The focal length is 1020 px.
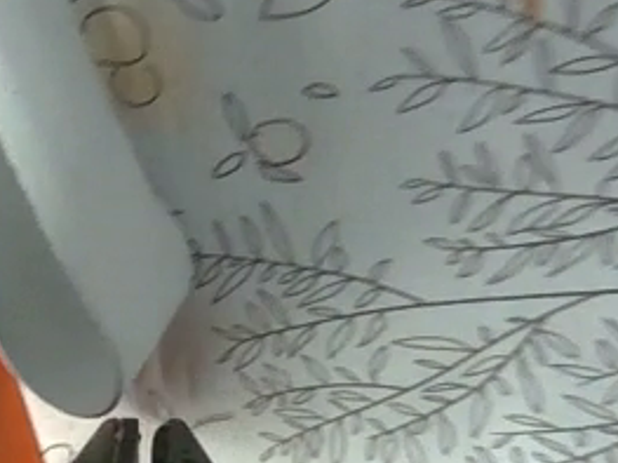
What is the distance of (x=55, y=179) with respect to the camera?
0.410ft

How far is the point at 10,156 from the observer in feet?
0.410

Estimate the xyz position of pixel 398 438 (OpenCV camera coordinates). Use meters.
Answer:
(0.012, 0.029, 0.146)

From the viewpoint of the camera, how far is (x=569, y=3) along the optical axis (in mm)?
114

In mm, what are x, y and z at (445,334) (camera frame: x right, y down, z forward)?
(17, 14, 136)

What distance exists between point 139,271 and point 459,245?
0.041 metres

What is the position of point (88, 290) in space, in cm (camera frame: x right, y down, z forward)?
(-2.9, 0.8, 13.0)

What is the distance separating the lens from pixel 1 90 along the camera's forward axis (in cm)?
12.1

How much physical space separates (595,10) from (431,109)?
20mm

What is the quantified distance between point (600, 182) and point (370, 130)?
0.087ft

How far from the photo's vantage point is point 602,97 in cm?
11.8

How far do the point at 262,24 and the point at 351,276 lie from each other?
0.035m

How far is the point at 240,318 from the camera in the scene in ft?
0.465

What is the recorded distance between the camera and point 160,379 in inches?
5.91

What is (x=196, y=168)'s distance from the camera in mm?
132

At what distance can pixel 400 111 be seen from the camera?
0.123m
